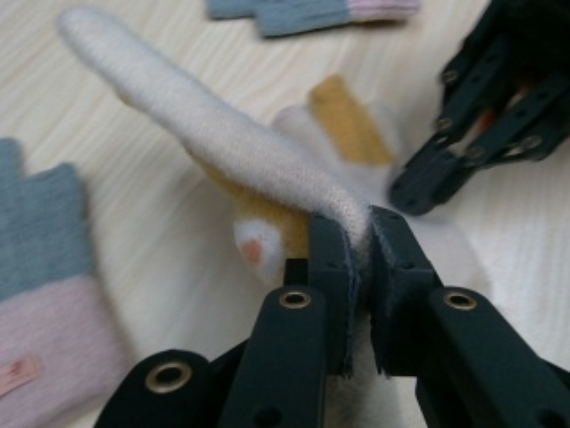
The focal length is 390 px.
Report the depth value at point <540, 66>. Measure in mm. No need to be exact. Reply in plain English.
Looking through the camera, point <540, 66> is about 157 millimeters away.
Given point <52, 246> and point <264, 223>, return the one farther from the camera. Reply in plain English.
Checking point <52, 246> against point <264, 223>, the farther from the camera turns out to be point <52, 246>.
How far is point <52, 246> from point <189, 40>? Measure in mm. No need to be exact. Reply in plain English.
Point <52, 246> and point <189, 40> sit about 167 millimeters from each other.
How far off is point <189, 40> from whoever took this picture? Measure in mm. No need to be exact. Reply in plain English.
From the viewpoint of this photo, point <189, 40> is 275 millimeters away.
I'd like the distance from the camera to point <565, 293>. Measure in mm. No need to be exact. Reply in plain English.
The image puts point <565, 293> at a depth of 184 millimeters.
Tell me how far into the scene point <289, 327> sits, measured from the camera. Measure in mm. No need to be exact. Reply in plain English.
The camera is separated from point <289, 327> by 64 millimeters.
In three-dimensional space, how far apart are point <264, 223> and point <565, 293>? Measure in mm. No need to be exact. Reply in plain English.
The distance from point <264, 223> to point <565, 293> is 161 millimeters.
